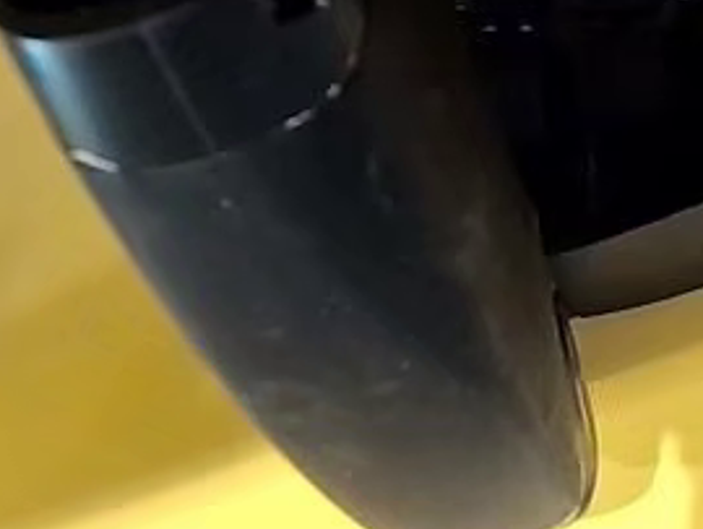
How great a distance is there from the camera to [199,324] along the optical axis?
0.234ft

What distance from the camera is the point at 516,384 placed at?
0.256 feet

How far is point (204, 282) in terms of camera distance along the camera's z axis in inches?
2.60

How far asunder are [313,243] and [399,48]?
1.6 centimetres

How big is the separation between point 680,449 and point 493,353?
73mm

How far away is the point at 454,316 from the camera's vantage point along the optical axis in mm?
69

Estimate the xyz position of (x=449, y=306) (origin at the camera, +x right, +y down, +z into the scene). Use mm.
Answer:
(8, 3, 69)

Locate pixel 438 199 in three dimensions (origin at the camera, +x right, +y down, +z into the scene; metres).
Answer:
(0.007, -0.005, 0.063)

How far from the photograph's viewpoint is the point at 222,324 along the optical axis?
70mm

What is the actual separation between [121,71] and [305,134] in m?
0.012

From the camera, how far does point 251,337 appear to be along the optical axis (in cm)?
7.0

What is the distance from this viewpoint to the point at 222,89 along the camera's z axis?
0.172ft

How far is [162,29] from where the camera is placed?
5.1cm

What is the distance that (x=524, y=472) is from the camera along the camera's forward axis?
8.5 cm

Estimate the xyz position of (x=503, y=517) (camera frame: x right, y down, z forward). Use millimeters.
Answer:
(17, 27, 90)
